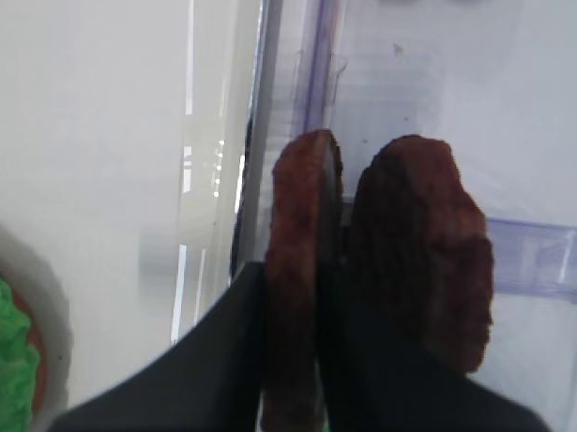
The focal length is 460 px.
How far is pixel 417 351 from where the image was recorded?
0.078 meters

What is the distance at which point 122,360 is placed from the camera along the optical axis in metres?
0.196

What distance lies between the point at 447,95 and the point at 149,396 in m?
0.177

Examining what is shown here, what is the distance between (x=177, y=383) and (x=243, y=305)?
2.9cm

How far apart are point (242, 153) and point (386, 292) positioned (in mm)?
82

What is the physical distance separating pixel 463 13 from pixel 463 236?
5.01 inches

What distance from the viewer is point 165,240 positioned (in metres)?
0.190

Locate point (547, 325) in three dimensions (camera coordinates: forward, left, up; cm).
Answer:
(22.1, -12.3, -5.2)

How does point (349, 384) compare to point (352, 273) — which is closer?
point (349, 384)

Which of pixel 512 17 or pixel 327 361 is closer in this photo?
pixel 327 361

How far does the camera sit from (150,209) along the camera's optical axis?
0.187m

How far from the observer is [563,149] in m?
0.207

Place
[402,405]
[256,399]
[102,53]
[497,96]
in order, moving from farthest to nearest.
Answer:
[497,96] > [102,53] > [256,399] > [402,405]

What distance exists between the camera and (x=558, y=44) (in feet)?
0.651

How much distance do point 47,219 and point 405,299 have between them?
5.53 inches

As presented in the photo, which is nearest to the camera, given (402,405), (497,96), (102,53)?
(402,405)

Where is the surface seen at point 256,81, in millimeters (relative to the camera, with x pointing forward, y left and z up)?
(184, 13, 55)

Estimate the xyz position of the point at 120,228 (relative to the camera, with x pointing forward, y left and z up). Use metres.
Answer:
(0.187, 0.068, -0.005)

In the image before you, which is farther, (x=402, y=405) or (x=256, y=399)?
(x=256, y=399)

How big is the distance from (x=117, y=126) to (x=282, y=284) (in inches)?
4.43

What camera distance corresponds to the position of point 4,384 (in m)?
0.169

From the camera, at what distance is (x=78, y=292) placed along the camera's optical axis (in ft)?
0.622

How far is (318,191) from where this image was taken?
0.112m
